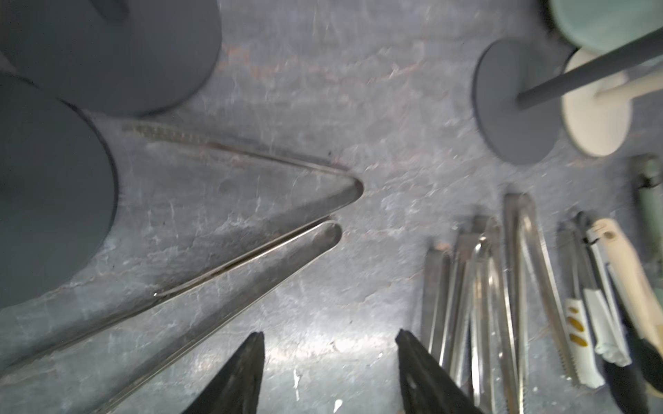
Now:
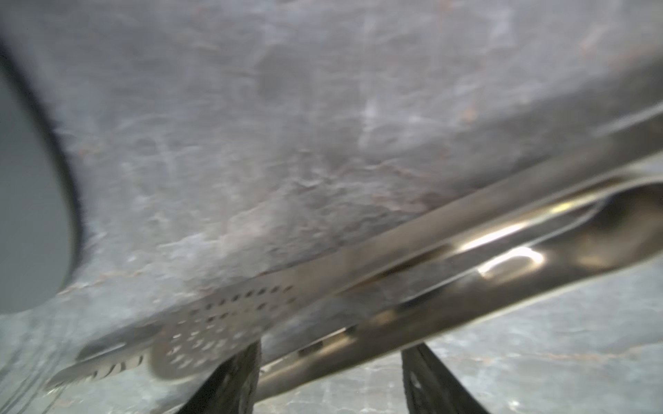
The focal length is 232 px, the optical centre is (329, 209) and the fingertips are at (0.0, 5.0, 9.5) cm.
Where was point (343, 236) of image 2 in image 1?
[247, 247]
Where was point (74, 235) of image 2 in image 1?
[92, 248]
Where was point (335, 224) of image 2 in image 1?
[243, 241]
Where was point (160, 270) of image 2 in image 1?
[143, 269]
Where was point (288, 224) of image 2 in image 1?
[223, 241]
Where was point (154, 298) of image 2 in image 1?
[128, 290]
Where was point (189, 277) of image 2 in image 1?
[160, 273]
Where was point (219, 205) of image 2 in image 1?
[191, 232]
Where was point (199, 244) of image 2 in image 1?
[173, 252]
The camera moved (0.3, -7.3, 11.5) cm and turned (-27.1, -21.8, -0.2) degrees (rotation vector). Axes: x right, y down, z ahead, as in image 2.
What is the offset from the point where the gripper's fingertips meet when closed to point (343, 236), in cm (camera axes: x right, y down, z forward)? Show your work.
Match in image 1: (247, 247)
Lens distortion: small
Without the rotation = (247, 247) rotated by (27.1, 21.8, 0.2) degrees = (339, 134)
Parallax in y = 134 - 236 = -102 px
Pixels from centre = 134 - 209 = -75 px
Depth = (focal length * move down - pixels from centre * move ahead) / parallax = (232 * (-7.3) - (-75) * 11.5) / (-102) = (-1693.6 - (-862.5)) / (-102) = -831.1 / (-102) = 8.1 cm
Right of the camera = (x - centre x) * depth / focal length = (343 - 329) * 8.1 / 232 = 0.5 cm
Down from the camera = (y - centre y) * depth / focal length = (236 - 209) * 8.1 / 232 = 0.9 cm
From the fingertips = (right, down, depth) - fingertips = (0.5, 0.9, 8.1) - (0.0, 5.0, 9.5) = (0.5, -4.1, -1.4) cm
If I closed now, would that point be between the fingertips? no
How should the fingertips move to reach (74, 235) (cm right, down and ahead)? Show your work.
Match in image 1: (92, 248)
Lens distortion: small
Without the rotation = (92, 248) rotated by (27.1, 21.8, 0.2) degrees = (223, 138)
Parallax in x = 223 - 74 = 149 px
Pixels from centre = 223 - 329 = -106 px
Depth = (focal length * move right - pixels from centre * move ahead) / parallax = (232 * 0.3 - (-106) * 11.5) / 149 = (69.6 - (-1219)) / 149 = 1288.6 / 149 = 8.6 cm
Right of the camera = (x - centre x) * depth / focal length = (74 - 329) * 8.6 / 232 = -9.5 cm
Down from the camera = (y - centre y) * depth / focal length = (235 - 209) * 8.6 / 232 = 1.0 cm
From the fingertips = (right, down, depth) - fingertips = (-9.5, 1.0, 8.6) - (0.0, 5.0, 9.5) = (-9.5, -4.0, -0.9) cm
If I closed now, would that point be between the fingertips? no
